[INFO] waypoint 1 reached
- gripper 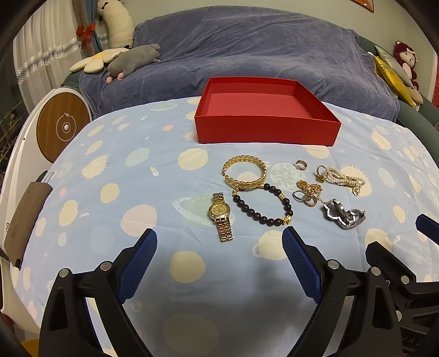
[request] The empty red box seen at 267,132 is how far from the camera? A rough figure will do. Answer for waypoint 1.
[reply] 0.25 metres
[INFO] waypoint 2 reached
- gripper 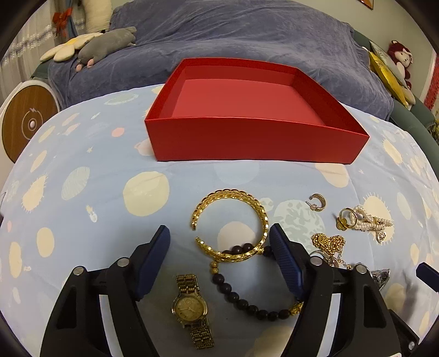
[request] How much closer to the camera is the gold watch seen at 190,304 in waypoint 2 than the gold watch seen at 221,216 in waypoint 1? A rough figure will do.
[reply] 0.09 metres
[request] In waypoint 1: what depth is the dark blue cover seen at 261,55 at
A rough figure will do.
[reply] 0.86 metres
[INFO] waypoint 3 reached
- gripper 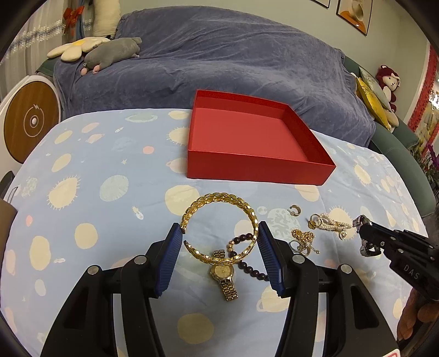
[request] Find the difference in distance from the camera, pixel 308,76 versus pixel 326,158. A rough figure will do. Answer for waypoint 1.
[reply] 0.45 metres
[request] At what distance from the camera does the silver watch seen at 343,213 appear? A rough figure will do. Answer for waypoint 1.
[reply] 0.16 metres
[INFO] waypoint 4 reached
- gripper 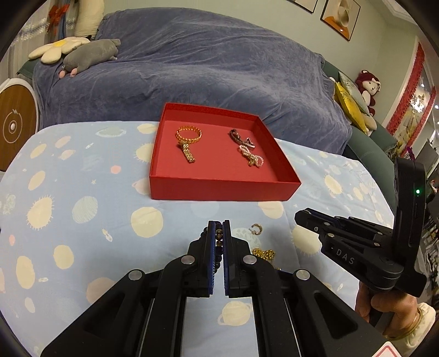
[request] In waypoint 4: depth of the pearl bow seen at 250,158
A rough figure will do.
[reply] 0.35 metres
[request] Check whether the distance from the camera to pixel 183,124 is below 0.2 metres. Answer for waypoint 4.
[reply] no
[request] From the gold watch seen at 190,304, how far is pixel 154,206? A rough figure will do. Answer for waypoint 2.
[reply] 0.08 metres
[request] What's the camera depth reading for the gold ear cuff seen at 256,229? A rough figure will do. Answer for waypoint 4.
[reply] 0.25 metres
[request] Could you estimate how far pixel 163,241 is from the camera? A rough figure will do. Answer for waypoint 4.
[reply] 0.20 metres
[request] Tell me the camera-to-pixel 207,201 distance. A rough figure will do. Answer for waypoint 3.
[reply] 0.14 metres
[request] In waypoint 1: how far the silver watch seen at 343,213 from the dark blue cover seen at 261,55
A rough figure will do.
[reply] 1.14 metres
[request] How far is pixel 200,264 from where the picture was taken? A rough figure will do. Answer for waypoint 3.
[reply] 0.16 metres
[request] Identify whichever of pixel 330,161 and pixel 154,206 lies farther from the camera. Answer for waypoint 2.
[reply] pixel 330,161
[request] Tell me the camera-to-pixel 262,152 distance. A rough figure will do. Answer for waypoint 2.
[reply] 0.16 metres
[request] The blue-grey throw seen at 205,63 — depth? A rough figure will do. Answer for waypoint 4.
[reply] 0.90 metres
